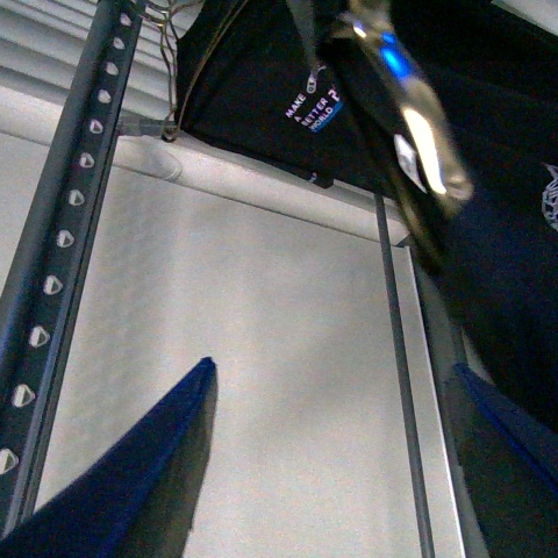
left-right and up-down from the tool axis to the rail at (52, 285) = 24 cm left, then 16 cm down
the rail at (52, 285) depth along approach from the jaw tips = 32 cm
